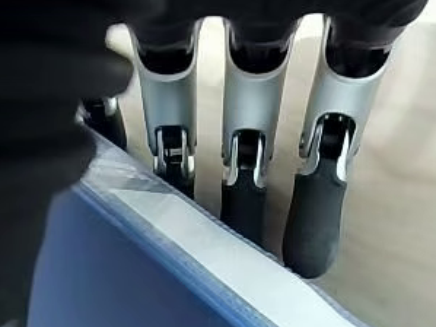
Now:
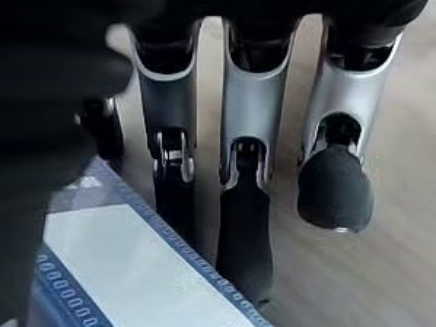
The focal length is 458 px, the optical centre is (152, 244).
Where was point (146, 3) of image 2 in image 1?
on the gripper
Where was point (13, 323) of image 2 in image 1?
on the gripper
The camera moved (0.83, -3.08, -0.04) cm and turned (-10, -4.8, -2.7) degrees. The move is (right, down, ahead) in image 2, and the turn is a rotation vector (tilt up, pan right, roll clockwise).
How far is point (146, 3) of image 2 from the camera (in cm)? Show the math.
In image 1: it moves with the camera, so can't triangulate
Estimated depth ≈ 5.8 cm
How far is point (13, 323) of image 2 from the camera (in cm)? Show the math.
In image 1: it moves with the camera, so can't triangulate
Estimated depth ≈ 6.9 cm
